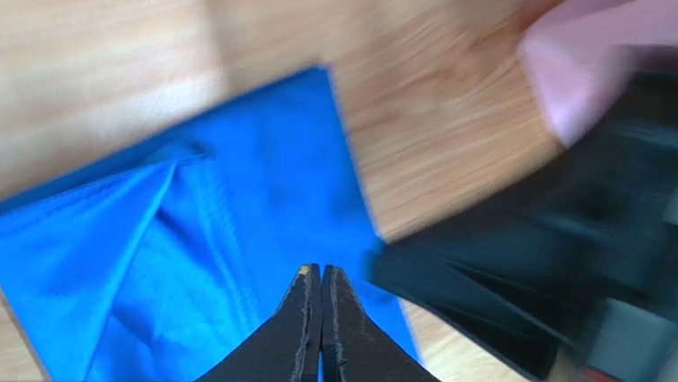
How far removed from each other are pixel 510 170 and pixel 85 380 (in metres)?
0.247

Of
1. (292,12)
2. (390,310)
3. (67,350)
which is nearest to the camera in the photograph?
(67,350)

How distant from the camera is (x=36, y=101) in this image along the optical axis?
204mm

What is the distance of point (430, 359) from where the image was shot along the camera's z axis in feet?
1.087

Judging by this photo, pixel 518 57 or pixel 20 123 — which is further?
pixel 518 57

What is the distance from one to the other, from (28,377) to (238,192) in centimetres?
11.0

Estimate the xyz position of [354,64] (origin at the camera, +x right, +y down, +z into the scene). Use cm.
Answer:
(0.7, -5.9, 27.2)

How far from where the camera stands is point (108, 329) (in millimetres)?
230

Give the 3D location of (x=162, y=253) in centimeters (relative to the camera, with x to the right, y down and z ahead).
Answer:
(-7.3, 2.6, 23.6)

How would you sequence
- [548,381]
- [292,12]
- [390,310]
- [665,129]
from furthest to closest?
[390,310]
[292,12]
[548,381]
[665,129]

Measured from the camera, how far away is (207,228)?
0.805 feet

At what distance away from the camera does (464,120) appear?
1.027 ft

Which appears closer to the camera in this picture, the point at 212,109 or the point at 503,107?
the point at 212,109

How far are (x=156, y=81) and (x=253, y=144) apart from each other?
48mm

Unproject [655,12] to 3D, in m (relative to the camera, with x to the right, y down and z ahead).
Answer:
(0.179, -0.101, 0.332)

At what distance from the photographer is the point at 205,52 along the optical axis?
23.3cm

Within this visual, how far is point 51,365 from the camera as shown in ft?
0.715

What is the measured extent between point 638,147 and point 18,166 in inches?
7.80

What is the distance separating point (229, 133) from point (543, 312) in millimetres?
141

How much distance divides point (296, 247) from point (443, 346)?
0.122 meters

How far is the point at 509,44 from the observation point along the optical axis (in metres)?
0.322

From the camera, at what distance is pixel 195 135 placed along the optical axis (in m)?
0.236
